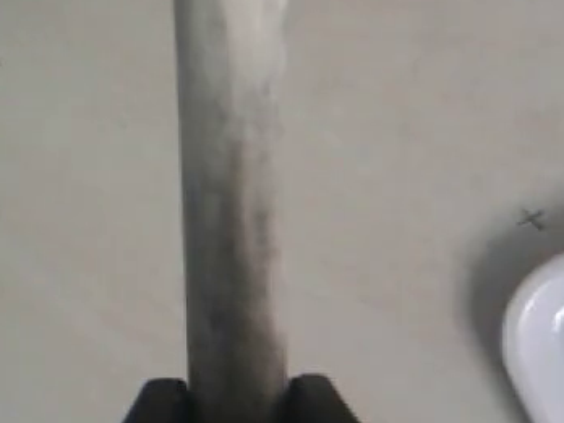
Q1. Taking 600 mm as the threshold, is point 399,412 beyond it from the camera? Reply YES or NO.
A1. NO

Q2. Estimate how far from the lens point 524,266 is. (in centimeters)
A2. 27.5 cm

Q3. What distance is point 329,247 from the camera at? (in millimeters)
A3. 292 mm

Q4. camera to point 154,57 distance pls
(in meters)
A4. 0.303 m

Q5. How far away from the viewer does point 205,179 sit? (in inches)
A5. 3.8 in

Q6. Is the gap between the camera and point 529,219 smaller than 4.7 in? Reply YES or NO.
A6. NO

